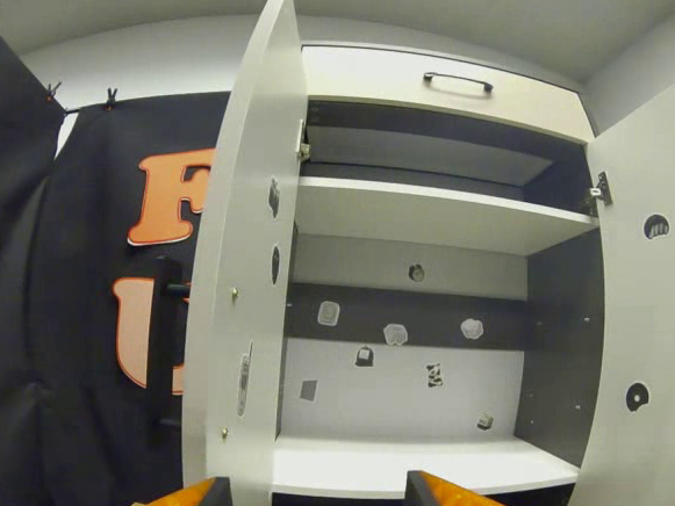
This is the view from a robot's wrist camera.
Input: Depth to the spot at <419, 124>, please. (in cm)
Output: Estimated at 66.2 cm.
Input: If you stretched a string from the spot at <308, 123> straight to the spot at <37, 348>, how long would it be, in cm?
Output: About 92.0 cm apart.
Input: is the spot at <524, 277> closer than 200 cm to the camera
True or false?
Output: True
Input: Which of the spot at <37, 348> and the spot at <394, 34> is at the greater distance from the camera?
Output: The spot at <394, 34> is the farther one.
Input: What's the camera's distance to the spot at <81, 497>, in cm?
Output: About 64.9 cm.
